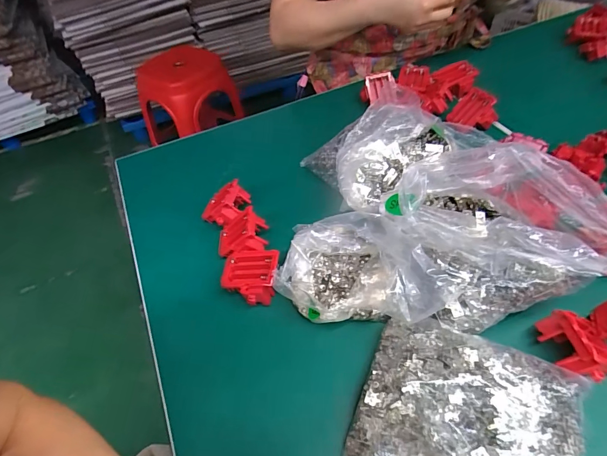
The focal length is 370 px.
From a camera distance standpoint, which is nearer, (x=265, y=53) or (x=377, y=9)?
(x=377, y=9)

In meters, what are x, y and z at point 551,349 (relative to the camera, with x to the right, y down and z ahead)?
(0.255, 0.125, 0.390)

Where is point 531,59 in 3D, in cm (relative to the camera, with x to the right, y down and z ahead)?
(44.7, -32.9, 74.2)

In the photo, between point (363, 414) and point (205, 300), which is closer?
point (363, 414)

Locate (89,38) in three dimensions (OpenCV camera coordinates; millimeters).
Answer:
(-900, -795, 1535)

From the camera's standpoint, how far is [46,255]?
69.66 inches

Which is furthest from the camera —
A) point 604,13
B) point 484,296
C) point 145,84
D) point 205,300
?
point 145,84

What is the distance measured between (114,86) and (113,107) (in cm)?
11.7

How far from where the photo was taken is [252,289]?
0.41 metres

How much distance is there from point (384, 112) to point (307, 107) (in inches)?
9.61

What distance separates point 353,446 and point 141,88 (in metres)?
1.59

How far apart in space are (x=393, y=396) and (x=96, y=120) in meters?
2.24

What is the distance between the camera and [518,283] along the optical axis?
363mm

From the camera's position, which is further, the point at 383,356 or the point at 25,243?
the point at 25,243

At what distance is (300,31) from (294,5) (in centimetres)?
4.4

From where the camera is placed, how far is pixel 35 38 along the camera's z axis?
5.694 feet

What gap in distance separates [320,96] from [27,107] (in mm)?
1802

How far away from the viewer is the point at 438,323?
14.80 inches

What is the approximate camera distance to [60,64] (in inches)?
81.62

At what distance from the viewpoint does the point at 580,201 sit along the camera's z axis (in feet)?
1.05

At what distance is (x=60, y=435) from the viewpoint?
0.33 m

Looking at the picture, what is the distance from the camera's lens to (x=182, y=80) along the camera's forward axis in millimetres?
1554

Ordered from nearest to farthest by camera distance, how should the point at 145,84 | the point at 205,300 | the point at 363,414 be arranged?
1. the point at 363,414
2. the point at 205,300
3. the point at 145,84
